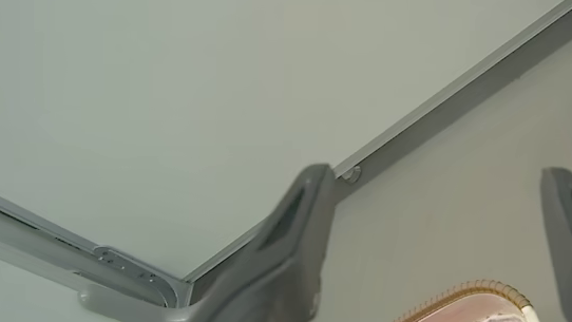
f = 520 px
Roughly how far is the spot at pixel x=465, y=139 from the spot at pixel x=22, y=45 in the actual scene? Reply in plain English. The 3D distance between the spot at pixel x=465, y=139 and the spot at pixel x=22, y=45 comes to 0.611 m.
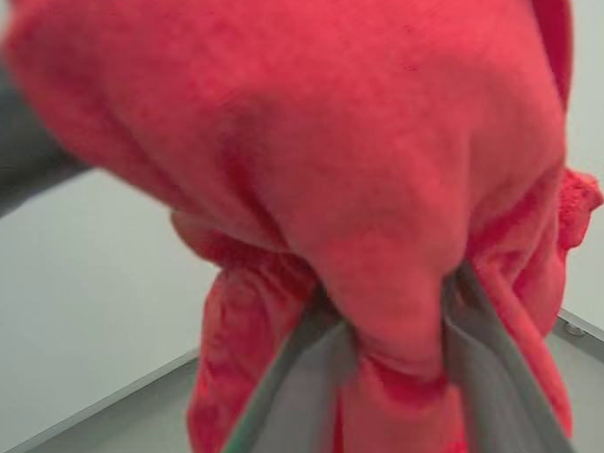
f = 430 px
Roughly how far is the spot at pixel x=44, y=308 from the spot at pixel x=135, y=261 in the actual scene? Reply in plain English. The 3D distance between the spot at pixel x=44, y=308 and the spot at pixel x=135, y=261 comes to 0.105 m.
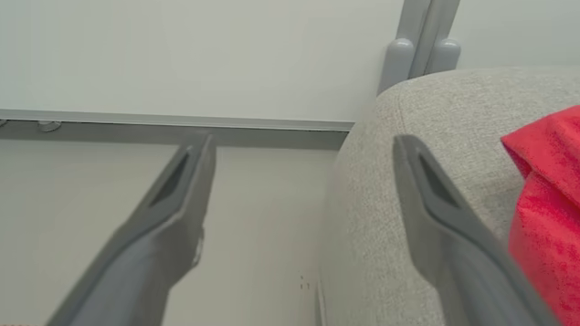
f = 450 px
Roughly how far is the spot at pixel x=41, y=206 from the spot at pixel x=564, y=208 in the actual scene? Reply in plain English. The 3D distance between the spot at pixel x=41, y=206 and the spot at pixel x=564, y=208 comes to 0.664 m.
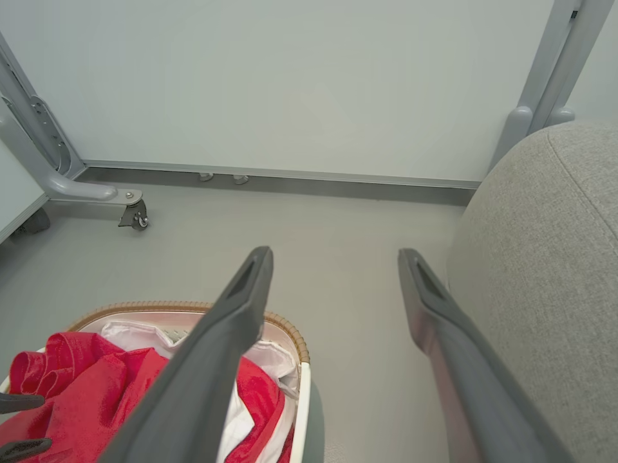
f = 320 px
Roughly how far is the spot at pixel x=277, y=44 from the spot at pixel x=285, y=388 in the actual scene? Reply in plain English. The 3D distance between the spot at pixel x=277, y=44 and the spot at pixel x=285, y=388 comes to 0.505 m.
